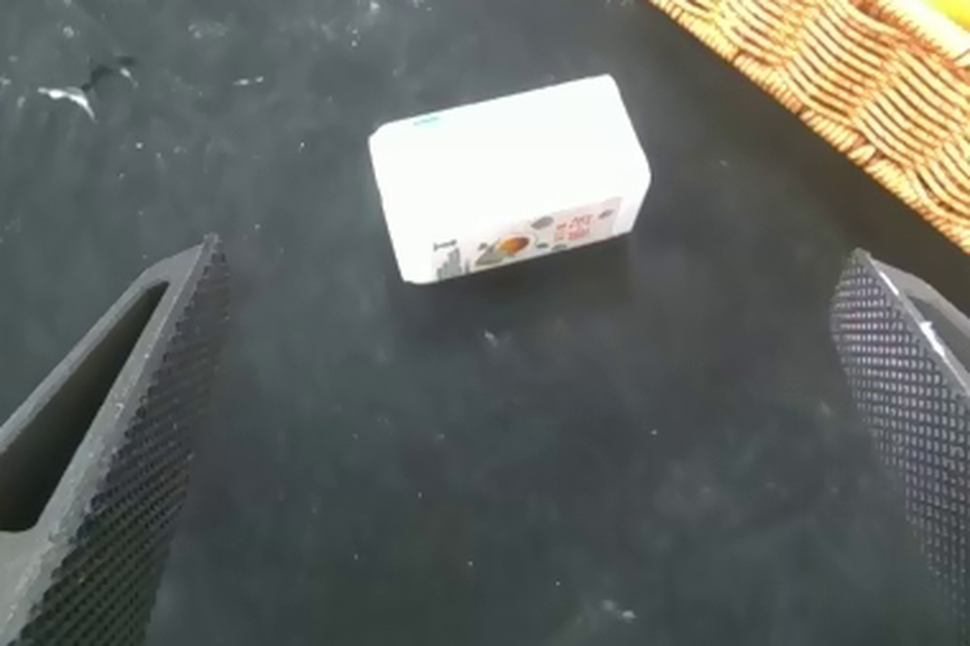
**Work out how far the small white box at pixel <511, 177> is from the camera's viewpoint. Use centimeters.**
Around 25.5 centimeters.

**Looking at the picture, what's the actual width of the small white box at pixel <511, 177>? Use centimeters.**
Somewhere near 5.1 centimeters.

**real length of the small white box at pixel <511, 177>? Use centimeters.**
It's about 8.1 centimeters long.

